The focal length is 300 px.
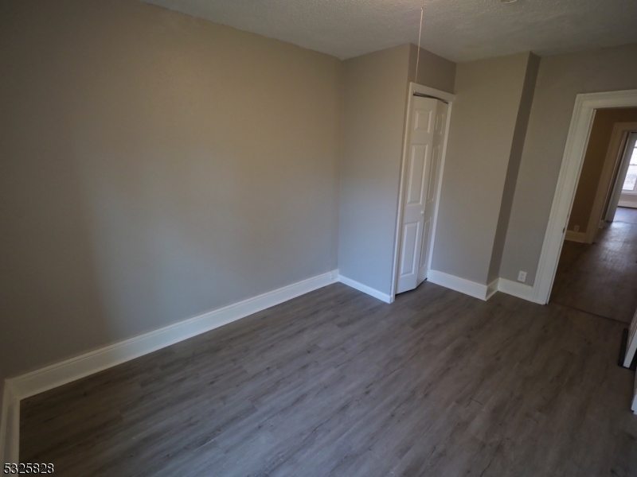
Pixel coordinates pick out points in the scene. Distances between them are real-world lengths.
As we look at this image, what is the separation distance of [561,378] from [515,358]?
302 millimetres

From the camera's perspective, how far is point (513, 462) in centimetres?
163

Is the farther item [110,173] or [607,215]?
[607,215]

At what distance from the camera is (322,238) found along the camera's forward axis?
351cm

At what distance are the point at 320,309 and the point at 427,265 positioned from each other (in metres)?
1.56

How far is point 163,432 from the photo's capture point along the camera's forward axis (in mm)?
1784

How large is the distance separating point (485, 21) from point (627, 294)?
3.58 m

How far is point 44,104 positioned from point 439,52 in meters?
3.10

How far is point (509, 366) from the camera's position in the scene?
2.37 m

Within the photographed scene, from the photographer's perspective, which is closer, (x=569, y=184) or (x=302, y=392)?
(x=302, y=392)

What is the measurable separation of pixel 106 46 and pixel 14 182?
3.23 ft

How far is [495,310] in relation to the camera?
10.5ft

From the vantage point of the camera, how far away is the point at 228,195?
2617 millimetres

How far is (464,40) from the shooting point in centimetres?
250

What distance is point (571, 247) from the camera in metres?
5.25

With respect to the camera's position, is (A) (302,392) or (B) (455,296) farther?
(B) (455,296)

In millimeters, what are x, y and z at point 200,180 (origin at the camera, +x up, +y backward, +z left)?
(464, -2439, 950)

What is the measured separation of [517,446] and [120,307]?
2.74 m

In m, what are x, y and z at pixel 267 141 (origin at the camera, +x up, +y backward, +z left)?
(0.88, -2.77, 0.47)

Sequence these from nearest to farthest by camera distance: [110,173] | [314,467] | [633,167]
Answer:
1. [314,467]
2. [110,173]
3. [633,167]

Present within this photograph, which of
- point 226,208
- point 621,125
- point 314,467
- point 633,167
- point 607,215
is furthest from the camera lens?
point 633,167

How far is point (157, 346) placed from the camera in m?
2.48

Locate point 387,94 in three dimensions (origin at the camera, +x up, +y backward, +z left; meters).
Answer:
(1.36, -2.87, -0.65)
